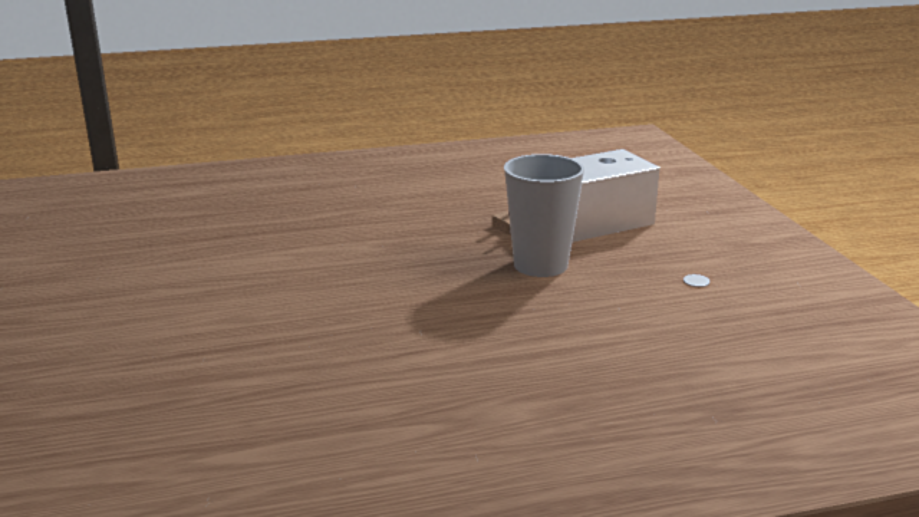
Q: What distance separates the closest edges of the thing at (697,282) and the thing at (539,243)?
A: About 4.5 inches
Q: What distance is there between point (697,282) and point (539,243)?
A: About 6.3 inches
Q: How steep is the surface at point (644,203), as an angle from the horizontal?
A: About 90°
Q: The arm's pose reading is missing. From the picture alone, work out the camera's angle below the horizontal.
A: About 25°
